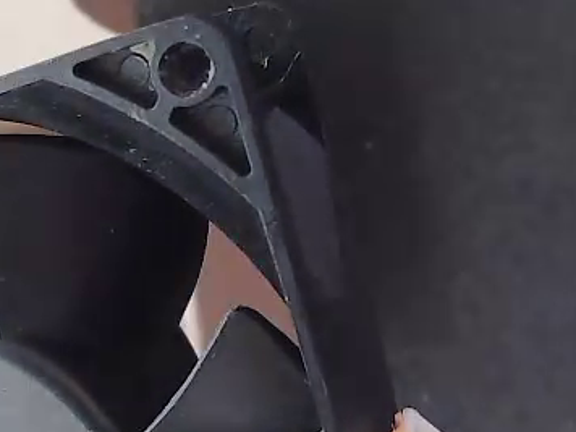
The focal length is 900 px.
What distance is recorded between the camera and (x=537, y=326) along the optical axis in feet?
1.149

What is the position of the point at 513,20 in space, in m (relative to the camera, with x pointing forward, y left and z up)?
(0.357, -0.093, 0.084)

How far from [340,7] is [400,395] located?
6.92 inches

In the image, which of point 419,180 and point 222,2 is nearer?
point 419,180

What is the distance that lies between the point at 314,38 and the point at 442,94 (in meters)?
0.068

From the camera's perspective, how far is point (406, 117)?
37.9 centimetres

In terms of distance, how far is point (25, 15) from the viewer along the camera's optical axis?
367mm

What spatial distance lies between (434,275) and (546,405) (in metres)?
0.072

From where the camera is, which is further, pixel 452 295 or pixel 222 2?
pixel 222 2

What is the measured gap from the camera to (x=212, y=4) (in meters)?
0.429

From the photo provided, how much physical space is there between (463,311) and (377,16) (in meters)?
0.135

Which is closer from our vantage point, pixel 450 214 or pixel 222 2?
pixel 450 214

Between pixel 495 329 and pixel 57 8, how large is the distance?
23.3 cm

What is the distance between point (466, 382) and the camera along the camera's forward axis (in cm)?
36.5

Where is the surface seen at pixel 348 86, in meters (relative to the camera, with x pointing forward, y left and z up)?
(0.393, -0.026, 0.058)

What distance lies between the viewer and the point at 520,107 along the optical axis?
1.167ft

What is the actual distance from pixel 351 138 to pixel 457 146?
4.9 cm

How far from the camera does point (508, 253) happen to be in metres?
0.357

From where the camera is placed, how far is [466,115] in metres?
0.366

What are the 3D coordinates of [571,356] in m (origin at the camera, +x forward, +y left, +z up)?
(0.343, -0.114, -0.056)

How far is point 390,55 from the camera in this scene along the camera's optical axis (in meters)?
0.384
